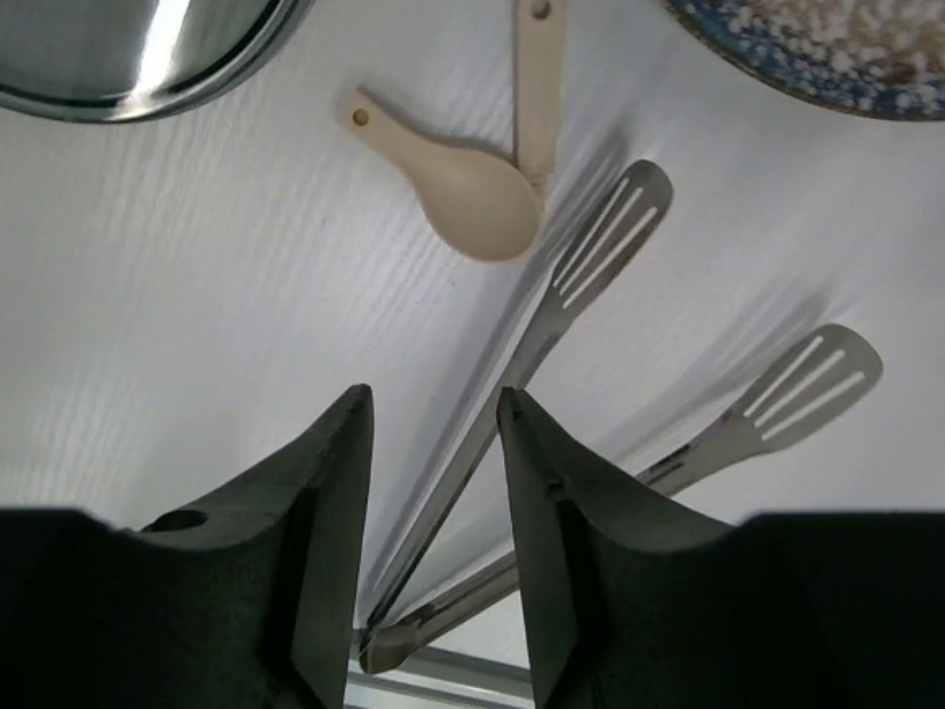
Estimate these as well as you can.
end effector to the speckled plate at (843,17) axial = 117 millimeters
